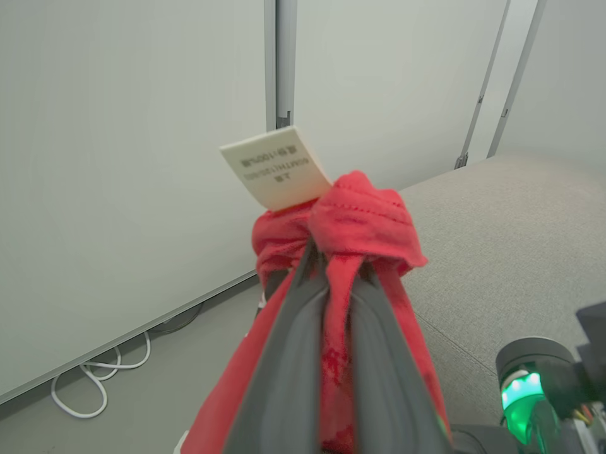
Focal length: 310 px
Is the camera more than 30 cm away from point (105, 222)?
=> Yes
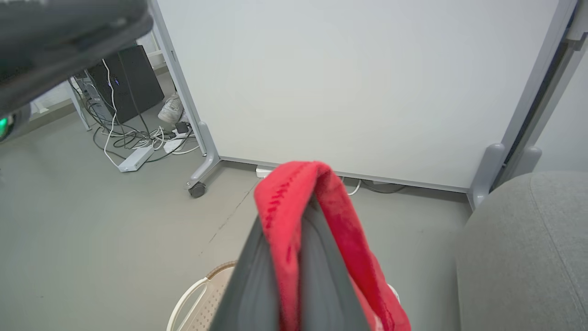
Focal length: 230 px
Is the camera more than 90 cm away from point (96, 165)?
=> Yes
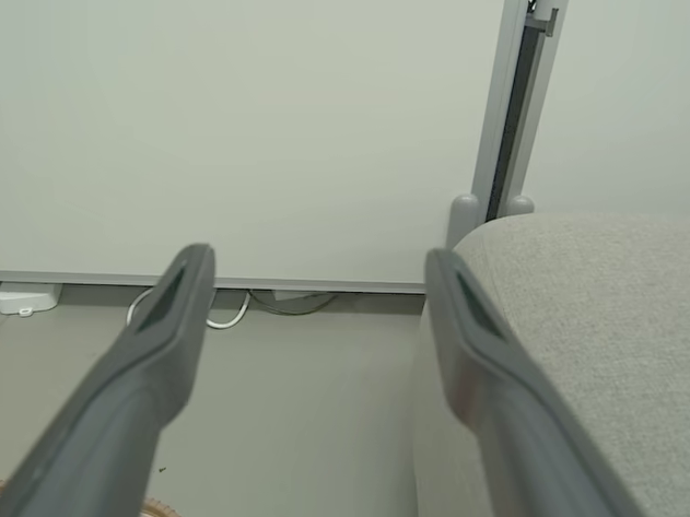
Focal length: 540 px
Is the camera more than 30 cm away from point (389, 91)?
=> Yes
